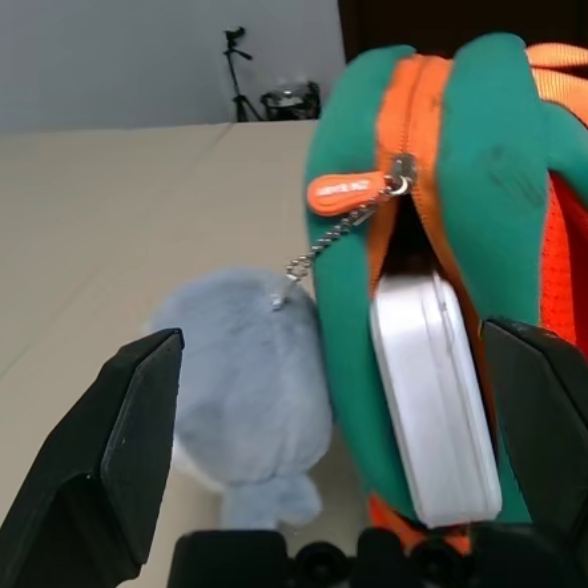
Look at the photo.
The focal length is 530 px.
> Quick one: is the white pencil case at (433, 398) under 5 centimetres wide? True or false?
true
> I want to know how far the white pencil case at (433, 398) is from the grey plush charm at (248, 387). Measure in centimetres. Use a full sentence.
As the crow flies, the white pencil case at (433, 398) to the grey plush charm at (248, 387) is 6.3 centimetres.
> In this picture, how far from the camera is the grey plush charm at (248, 387)? Measure in centimetres. Use a full sentence.
The photo places the grey plush charm at (248, 387) at a depth of 18.7 centimetres.
> I'm curious how long the white pencil case at (433, 398) is. Measure in centimetres. Use a full sentence.
The object referred to as the white pencil case at (433, 398) is roughly 8.7 centimetres long.
